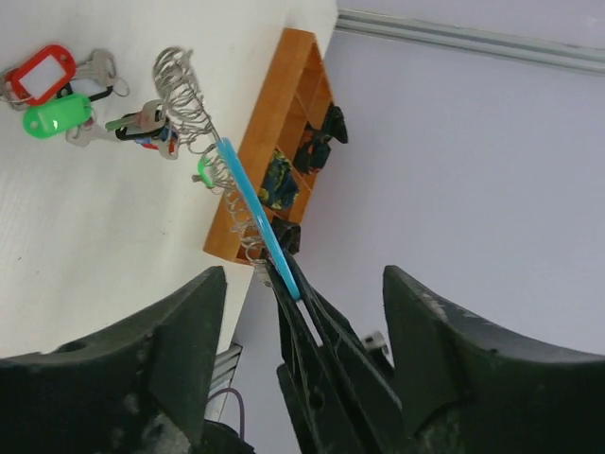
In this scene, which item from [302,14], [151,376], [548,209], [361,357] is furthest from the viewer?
[548,209]

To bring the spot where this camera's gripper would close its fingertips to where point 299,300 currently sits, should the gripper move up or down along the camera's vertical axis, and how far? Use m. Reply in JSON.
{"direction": "down", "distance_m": 0.024}

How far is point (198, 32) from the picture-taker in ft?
1.215

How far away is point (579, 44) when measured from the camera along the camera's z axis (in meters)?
0.663

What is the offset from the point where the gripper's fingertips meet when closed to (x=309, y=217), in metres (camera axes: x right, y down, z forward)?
(0.005, -0.039, 0.622)

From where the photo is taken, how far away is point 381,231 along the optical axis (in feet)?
2.418

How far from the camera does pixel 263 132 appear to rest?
0.515 meters

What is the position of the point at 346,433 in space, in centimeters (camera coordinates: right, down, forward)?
(1.9, 10.3, 18.2)

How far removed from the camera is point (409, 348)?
0.109 metres

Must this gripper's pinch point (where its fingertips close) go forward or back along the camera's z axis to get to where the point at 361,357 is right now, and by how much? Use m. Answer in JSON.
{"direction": "forward", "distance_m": 0.051}

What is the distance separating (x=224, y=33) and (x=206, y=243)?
0.863ft

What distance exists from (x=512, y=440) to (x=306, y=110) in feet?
1.931

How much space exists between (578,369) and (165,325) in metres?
0.080

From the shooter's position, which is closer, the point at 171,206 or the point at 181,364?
the point at 181,364

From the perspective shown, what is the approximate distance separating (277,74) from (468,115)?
0.410 metres

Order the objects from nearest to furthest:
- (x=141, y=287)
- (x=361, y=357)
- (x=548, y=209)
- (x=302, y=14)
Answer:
1. (x=361, y=357)
2. (x=141, y=287)
3. (x=302, y=14)
4. (x=548, y=209)

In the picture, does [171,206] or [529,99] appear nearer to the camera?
[171,206]

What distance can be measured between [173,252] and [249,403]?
1.538ft

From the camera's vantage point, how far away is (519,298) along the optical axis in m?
0.668

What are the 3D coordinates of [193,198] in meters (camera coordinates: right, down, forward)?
(-0.140, -0.034, 0.449)

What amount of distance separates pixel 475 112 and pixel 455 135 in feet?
0.196

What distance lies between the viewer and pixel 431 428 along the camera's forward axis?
91mm

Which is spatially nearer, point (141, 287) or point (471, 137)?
point (141, 287)

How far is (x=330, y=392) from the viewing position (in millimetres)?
194

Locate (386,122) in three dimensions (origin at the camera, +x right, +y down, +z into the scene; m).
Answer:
(0.160, -0.213, 0.757)

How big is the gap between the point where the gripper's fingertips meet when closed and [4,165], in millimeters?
219

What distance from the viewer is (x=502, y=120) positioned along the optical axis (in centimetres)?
70.8
